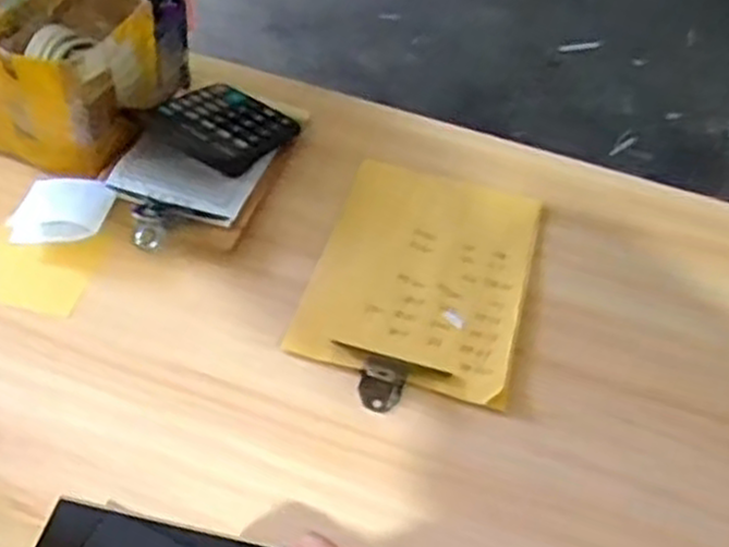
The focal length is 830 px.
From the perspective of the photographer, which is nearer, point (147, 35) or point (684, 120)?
point (147, 35)

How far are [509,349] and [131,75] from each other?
0.438 m

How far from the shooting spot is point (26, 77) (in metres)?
0.725

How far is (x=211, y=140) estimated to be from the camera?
0.791 m

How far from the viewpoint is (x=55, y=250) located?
71.3cm

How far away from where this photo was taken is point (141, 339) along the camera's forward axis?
66.4 cm

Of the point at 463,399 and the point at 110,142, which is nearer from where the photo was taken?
the point at 463,399

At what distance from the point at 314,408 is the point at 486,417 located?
13.3 centimetres

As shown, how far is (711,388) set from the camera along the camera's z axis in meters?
0.685

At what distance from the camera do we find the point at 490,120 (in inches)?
111.57

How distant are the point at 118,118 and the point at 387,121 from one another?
288mm

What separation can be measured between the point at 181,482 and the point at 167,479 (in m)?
0.010

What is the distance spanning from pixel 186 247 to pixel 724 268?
1.655ft

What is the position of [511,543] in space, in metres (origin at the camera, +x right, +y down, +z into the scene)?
(0.101, 0.185, 0.571)

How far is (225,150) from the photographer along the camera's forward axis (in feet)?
2.581

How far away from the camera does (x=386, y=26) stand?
2795 mm

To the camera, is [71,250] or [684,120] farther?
[684,120]

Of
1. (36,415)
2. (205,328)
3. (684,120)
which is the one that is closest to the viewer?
(36,415)

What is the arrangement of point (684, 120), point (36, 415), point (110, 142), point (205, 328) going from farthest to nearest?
point (684, 120) > point (110, 142) > point (205, 328) > point (36, 415)

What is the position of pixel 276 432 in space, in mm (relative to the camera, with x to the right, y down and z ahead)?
(-67, 119, 622)

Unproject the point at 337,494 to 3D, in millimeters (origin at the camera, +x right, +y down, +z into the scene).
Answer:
(-19, 157, 588)

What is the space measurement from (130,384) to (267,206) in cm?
22.4

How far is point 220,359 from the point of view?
2.162 feet
